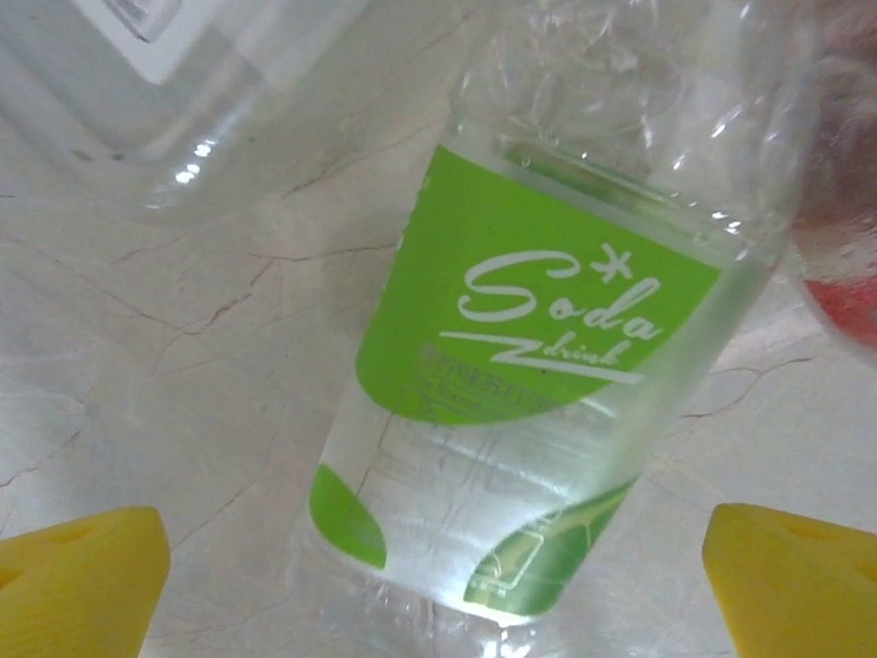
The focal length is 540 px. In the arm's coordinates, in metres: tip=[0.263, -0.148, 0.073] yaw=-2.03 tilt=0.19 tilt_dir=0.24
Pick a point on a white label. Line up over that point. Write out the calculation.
White label: pixel (154, 33)
Going straight down, the gripper lands at: (435, 534)
Error right in the image ≈ -0.040 m
Error up in the image ≈ 0.079 m
Image right, in the arm's axes = (cos(yaw), sin(yaw)) = (cos(-2.03), sin(-2.03)) = (-0.443, -0.896)
Image up, in the arm's axes = (-sin(yaw), cos(yaw)) = (0.896, -0.443)
Move = error right * image right + error up * image up = -0.040 * (-0.443, -0.896) + 0.079 * (0.896, -0.443) = (0.089, 0.001) m
New position = tip + move = (0.263, -0.148) + (0.089, 0.001) = (0.352, -0.147) m
Length of the move = sqrt(0.089^2 + 0.001^2) = 0.089 m
Lined up to begin with (within 0.02 m)? 0.089 >= 0.02, so no
